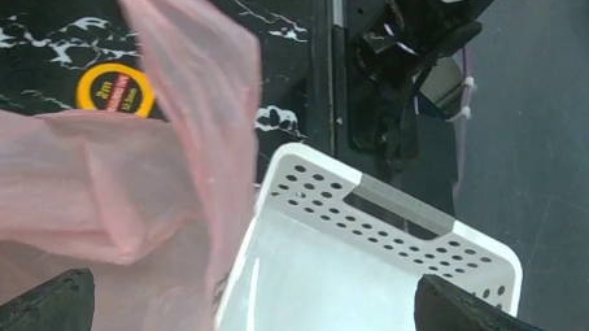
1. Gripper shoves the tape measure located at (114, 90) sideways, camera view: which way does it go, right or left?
left
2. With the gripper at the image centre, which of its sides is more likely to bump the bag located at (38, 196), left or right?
left
